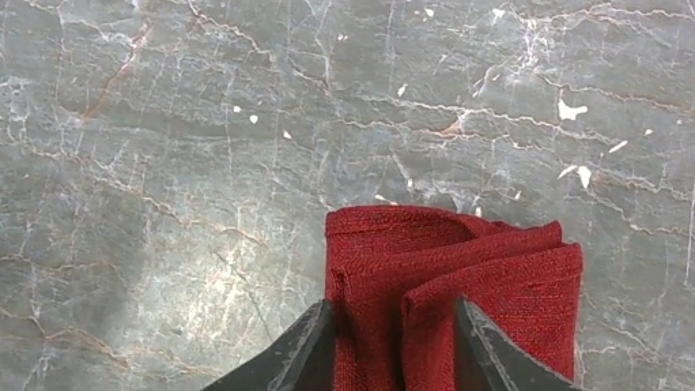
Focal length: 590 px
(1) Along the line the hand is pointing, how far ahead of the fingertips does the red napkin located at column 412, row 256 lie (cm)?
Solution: 3.6 centimeters.
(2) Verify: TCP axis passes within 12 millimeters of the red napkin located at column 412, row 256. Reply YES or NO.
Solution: NO.
